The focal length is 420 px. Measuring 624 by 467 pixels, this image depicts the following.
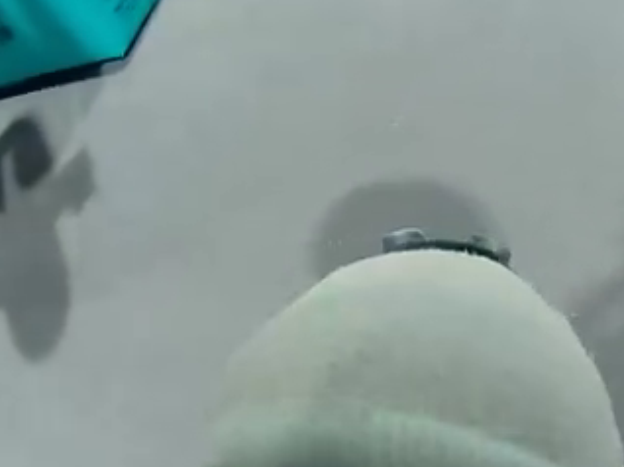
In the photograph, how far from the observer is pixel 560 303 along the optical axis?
12.7 centimetres

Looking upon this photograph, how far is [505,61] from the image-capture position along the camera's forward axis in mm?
160

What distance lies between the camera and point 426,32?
17.5 centimetres

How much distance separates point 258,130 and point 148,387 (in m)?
0.123

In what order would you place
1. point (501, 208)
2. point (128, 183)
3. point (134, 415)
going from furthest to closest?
point (128, 183) → point (134, 415) → point (501, 208)

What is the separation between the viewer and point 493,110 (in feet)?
0.507

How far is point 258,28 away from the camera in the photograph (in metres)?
0.204

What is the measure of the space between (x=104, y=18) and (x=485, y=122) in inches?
8.71

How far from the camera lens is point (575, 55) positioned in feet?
0.494

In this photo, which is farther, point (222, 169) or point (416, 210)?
point (222, 169)

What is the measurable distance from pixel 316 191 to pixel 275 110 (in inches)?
1.82

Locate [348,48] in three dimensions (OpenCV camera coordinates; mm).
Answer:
(14, -87, 183)

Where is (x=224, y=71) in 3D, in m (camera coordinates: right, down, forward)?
(-0.048, -0.081, 0.201)

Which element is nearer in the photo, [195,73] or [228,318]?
[228,318]

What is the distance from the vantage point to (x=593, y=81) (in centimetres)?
14.5

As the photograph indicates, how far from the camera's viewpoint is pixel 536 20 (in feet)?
0.529

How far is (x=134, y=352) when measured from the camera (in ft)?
0.564

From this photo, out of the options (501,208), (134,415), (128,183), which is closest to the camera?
(501,208)

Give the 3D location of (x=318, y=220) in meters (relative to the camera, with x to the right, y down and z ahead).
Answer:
(0.003, -0.005, 0.162)

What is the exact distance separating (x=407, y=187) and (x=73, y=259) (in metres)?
0.174

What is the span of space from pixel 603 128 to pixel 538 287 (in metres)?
0.076

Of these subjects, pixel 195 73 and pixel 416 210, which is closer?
pixel 416 210

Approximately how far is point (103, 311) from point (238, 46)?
0.487 ft
